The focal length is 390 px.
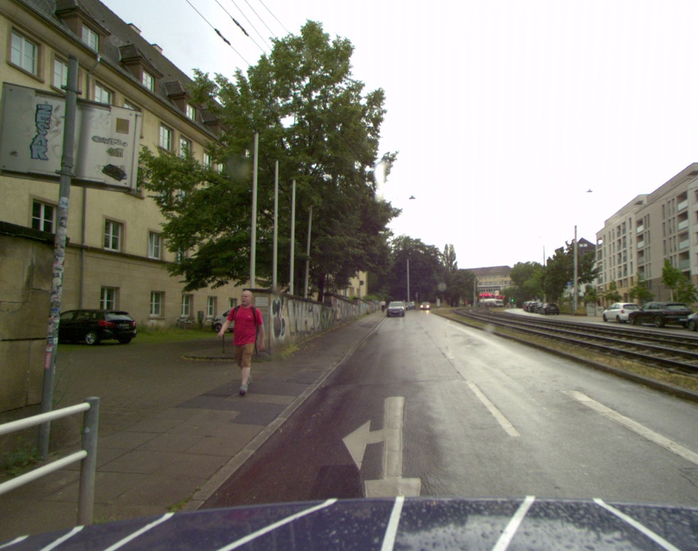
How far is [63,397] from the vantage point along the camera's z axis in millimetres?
4574

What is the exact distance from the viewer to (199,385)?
7.93 m

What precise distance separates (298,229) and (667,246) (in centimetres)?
6462

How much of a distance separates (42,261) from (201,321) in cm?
2689

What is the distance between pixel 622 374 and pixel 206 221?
15082 mm

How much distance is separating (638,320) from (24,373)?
29.8 metres

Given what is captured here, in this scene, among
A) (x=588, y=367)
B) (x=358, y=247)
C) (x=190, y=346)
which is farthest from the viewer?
(x=358, y=247)

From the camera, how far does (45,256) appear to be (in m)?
4.00

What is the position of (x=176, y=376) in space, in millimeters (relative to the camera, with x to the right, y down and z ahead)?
(-3845, 2339, 9321)

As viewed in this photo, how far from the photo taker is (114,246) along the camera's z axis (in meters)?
26.8

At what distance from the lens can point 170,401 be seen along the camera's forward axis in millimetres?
6804

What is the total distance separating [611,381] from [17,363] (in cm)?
877

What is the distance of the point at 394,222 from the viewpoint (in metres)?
23.1

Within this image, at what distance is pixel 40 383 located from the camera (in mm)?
3898

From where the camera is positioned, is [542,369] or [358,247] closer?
[542,369]

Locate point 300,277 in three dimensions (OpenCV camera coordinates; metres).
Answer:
(-2.23, 0.16, 19.88)

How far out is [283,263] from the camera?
17.8 m

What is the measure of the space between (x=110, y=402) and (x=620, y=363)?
408 inches

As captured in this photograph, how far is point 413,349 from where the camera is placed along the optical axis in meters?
12.8

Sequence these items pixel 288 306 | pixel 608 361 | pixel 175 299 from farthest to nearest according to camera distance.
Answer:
pixel 175 299 > pixel 288 306 > pixel 608 361

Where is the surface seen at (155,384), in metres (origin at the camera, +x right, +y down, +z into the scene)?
(-3.86, 2.26, 8.38)

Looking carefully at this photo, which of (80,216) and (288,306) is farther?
(80,216)

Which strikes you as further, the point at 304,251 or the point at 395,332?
the point at 395,332
